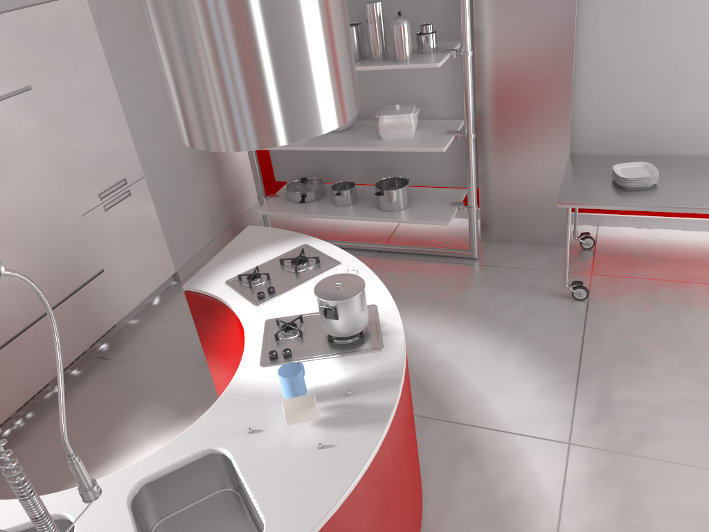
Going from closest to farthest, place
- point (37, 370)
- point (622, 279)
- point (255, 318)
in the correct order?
1. point (255, 318)
2. point (37, 370)
3. point (622, 279)

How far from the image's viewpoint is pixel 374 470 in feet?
6.01

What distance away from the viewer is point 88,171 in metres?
3.77

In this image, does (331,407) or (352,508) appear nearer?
(352,508)

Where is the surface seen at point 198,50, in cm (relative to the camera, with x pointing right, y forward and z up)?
(-45, 178, 62)

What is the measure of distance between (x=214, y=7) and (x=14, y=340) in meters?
2.52

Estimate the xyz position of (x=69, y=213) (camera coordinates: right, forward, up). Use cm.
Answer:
(-170, 366, 31)

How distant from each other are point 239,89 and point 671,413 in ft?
8.12

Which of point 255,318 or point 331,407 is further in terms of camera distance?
point 255,318

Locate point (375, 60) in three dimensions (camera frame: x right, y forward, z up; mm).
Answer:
(129, 3741, 1251)

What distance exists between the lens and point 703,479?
8.49 ft

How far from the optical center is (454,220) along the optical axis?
16.1 ft

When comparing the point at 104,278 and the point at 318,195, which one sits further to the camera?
the point at 318,195

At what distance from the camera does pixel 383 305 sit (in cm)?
246

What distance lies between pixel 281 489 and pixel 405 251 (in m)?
2.95

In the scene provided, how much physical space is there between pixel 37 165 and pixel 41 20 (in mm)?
795

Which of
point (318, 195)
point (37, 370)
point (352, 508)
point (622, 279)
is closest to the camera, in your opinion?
point (352, 508)

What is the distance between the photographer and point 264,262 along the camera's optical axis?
290 centimetres

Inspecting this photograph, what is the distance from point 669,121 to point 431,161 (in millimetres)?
1544

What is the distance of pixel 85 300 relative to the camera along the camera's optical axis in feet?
12.6

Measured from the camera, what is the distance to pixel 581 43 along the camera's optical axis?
12.1 ft

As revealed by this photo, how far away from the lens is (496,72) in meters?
3.90

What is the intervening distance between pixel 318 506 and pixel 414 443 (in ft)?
2.42
